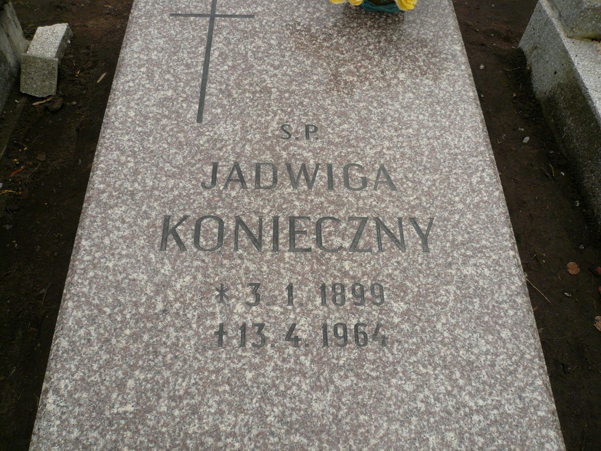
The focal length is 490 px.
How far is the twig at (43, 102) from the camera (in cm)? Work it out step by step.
Endpoints: (32, 105), (54, 97)
True size ≈ 8.2 cm
Size in pixels = √((54 − 32)² + (105 − 97)²) = 23 px
Distance from the camera = focal length × true size ÷ size in pixels = 490 × 8.2 ÷ 23 = 174.7 cm
